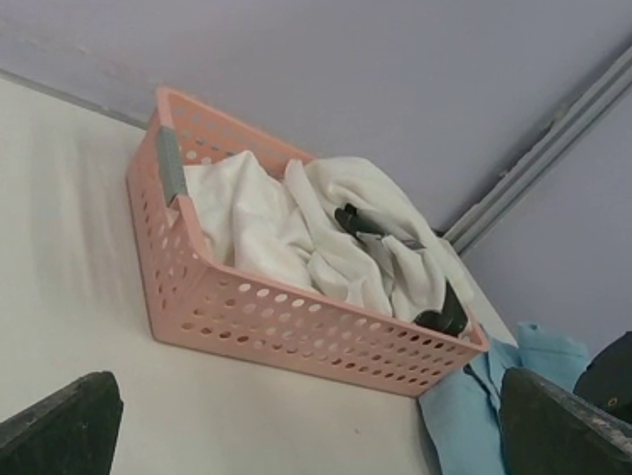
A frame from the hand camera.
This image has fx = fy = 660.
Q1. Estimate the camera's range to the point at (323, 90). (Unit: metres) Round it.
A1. 0.74 m

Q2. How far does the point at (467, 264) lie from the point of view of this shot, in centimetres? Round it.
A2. 99 cm

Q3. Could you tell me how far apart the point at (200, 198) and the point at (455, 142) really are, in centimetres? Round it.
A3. 47 cm

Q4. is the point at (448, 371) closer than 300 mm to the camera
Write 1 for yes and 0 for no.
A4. 0

